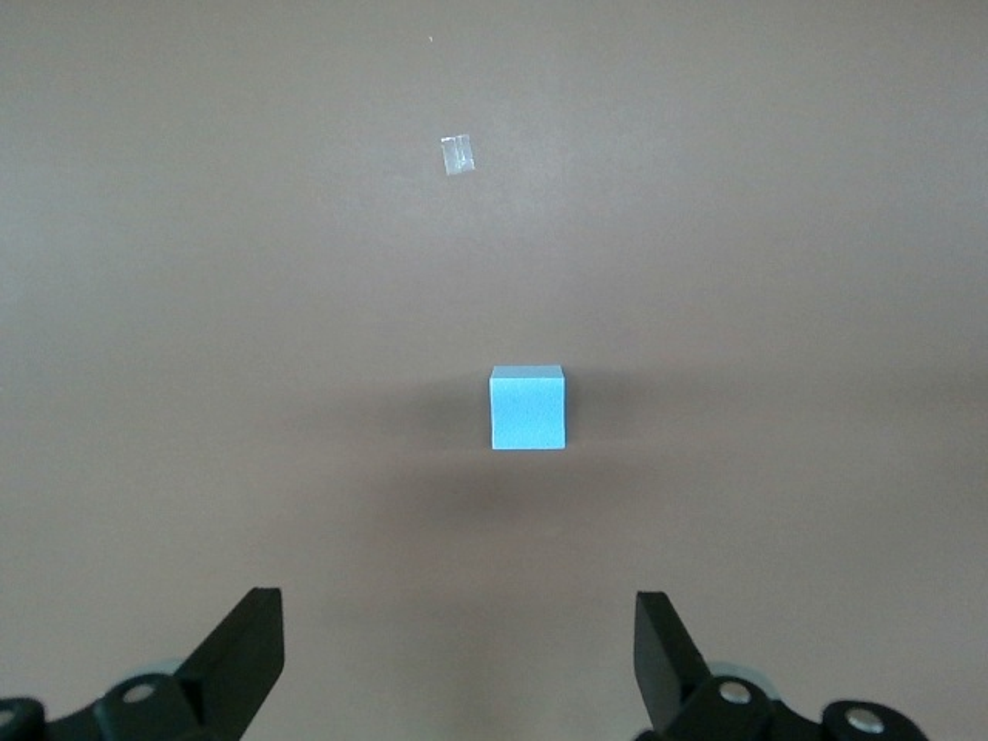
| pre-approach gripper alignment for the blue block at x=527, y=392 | right: 0.03 m, up: 0.02 m |
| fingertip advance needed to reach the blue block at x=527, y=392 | 0.32 m |
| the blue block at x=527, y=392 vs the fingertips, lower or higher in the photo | higher |
